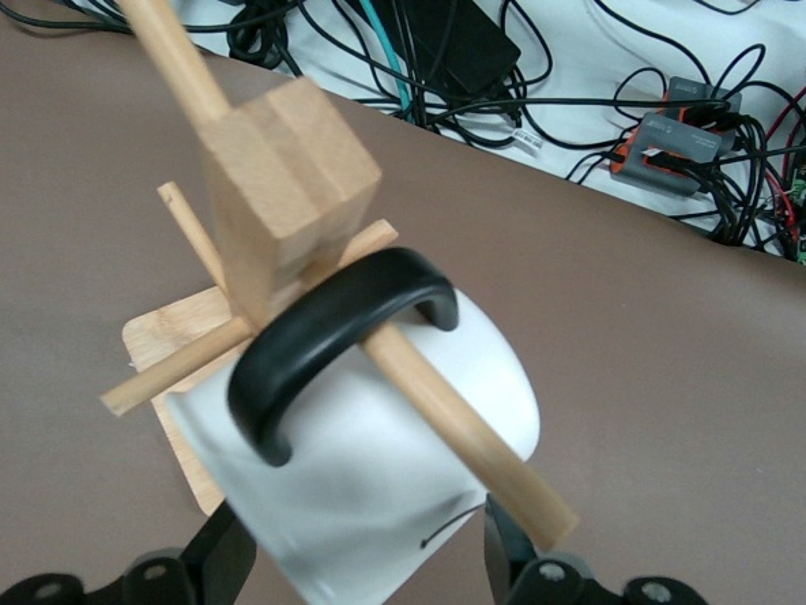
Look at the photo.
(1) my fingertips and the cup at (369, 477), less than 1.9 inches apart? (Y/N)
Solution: Y
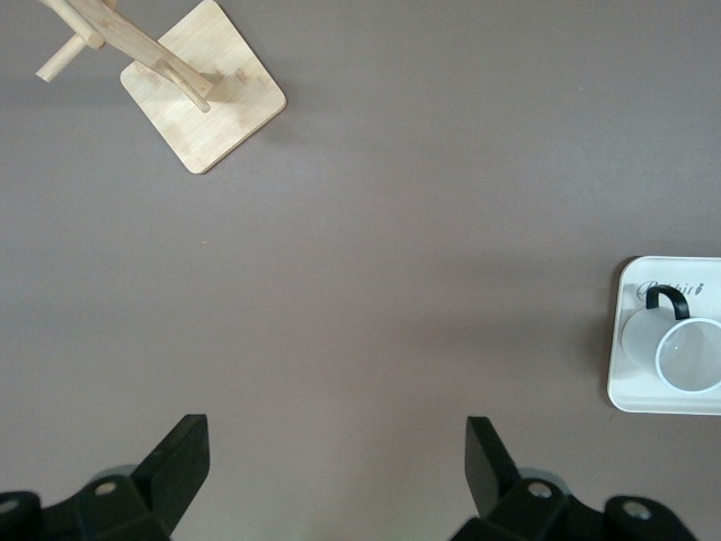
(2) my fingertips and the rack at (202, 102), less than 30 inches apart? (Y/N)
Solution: Y
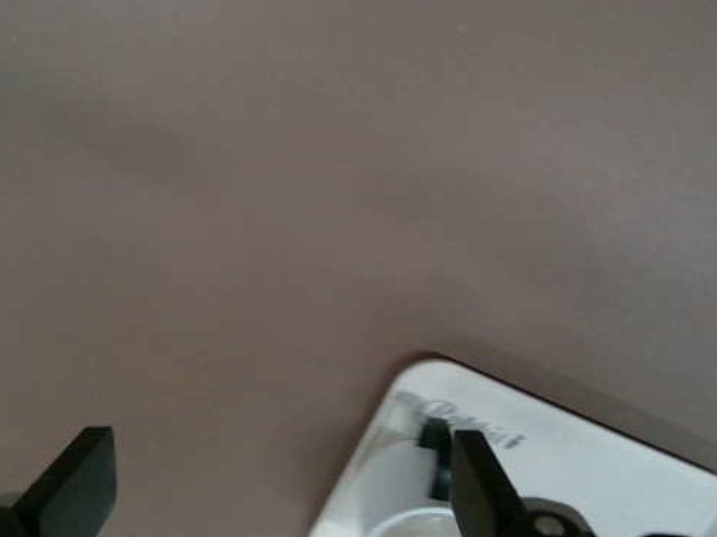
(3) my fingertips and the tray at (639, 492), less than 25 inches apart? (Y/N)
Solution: Y
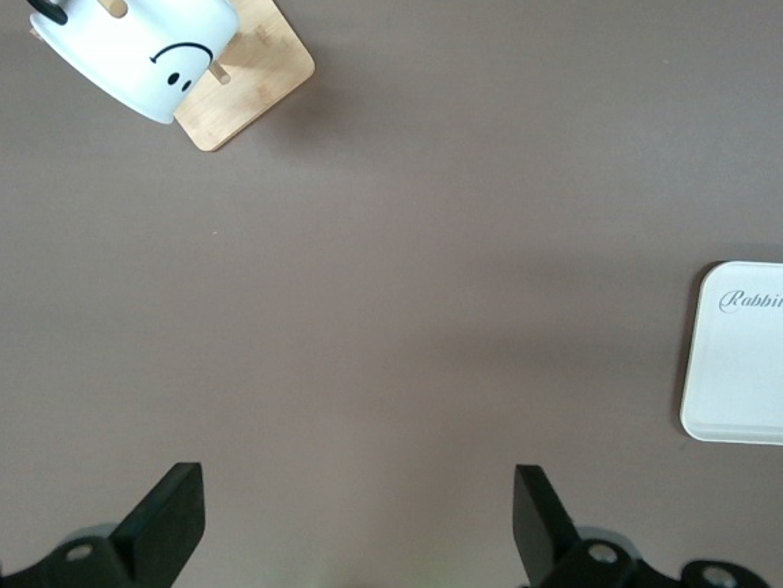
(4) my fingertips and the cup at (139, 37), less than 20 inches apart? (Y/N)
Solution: Y
